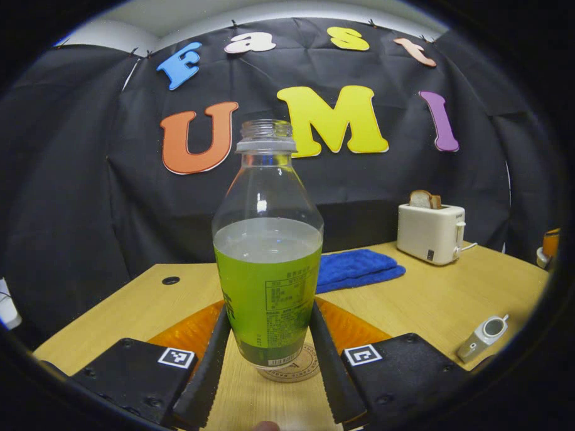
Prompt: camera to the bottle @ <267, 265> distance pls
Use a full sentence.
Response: Relative to the camera, the bottle @ <267, 265> sits at a depth of 8.8 cm.

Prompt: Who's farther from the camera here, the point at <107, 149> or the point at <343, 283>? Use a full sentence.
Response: When the point at <107, 149> and the point at <343, 283> are compared by camera distance, the farther is the point at <107, 149>.

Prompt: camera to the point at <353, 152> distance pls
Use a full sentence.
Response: The depth of the point at <353, 152> is 54.2 cm.

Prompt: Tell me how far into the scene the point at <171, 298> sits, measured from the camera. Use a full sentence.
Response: In camera coordinates, the point at <171, 298> has a depth of 35.0 cm.

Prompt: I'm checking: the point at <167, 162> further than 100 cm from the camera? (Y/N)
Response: N.

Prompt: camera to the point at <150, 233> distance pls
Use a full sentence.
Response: The point at <150, 233> sits 58.7 cm from the camera.

